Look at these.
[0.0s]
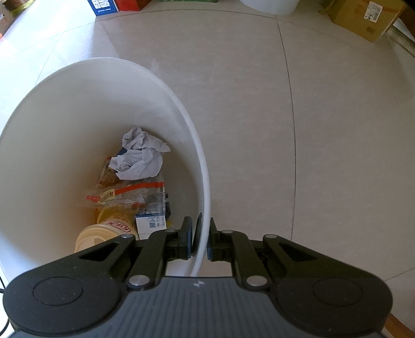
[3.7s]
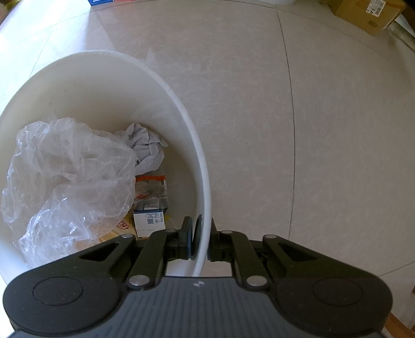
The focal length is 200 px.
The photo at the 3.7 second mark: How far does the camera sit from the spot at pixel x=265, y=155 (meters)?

Roughly 0.39 m.

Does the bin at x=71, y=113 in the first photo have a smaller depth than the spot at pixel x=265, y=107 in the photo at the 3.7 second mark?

Yes.

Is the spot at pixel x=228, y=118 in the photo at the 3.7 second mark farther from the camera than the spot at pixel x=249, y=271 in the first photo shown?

Yes.

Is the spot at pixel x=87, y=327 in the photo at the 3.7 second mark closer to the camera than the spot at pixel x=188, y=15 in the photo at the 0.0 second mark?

Yes.

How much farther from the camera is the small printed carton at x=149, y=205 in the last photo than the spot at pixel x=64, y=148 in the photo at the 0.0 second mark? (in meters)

0.06 m.

